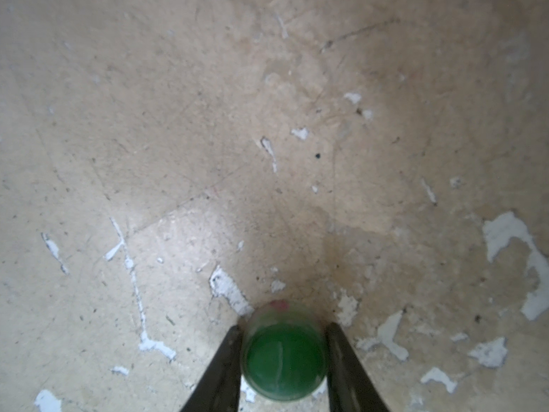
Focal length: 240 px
How much distance separates the camera from the worn table at pixel [163, 139]? Give it in centimetres. Return JSON. Answer: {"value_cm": 8.3}
Could you work out the distance between the green lid at pixel [283, 358] and the worn table at pixel [163, 139]? Give it in centimetres. Return JSON. Answer: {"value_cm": 8.2}
I'd like the distance from the camera to the green lid at pixel [283, 358]. Give it in centimetres. Return JSON. Answer: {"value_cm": 8.3}
The spot at pixel [498, 101] is how far from the camera? Give it in centimetres. Return JSON. Answer: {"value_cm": 7.6}
need distance the spot at pixel [498, 101] to the spot at pixel [459, 90]
Give it in centimetres. Return JSON. Answer: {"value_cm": 1.4}
Let me know the depth of the spot at pixel [461, 280]. Give it in centimetres. Return JSON. Answer: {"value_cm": 9.0}
